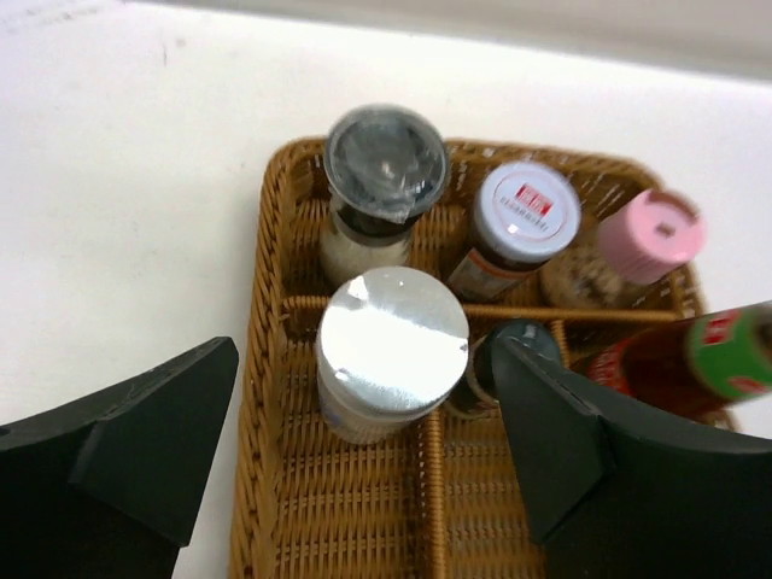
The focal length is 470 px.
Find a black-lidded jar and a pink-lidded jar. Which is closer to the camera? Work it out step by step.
Black-lidded jar: at (387, 163), depth ≈ 22.8 cm
Pink-lidded jar: at (655, 234), depth ≈ 26.3 cm
Compare the depths: 22.8 < 26.3
Answer: black-lidded jar
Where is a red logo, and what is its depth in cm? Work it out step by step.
Location: (528, 196)
Opposite edges: (519, 189), (548, 210)
Size in the image = √((548 − 519)² + (210 − 189)²) = 36 px
Physical size ≈ 2.1 cm
Depth = focal length × physical size / size in the image = 470 × 2.1 / 36 = 27.4 cm
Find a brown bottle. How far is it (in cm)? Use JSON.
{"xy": [695, 367], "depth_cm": 21.5}
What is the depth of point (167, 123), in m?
0.385
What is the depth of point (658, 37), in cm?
49.6
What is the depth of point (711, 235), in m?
0.416
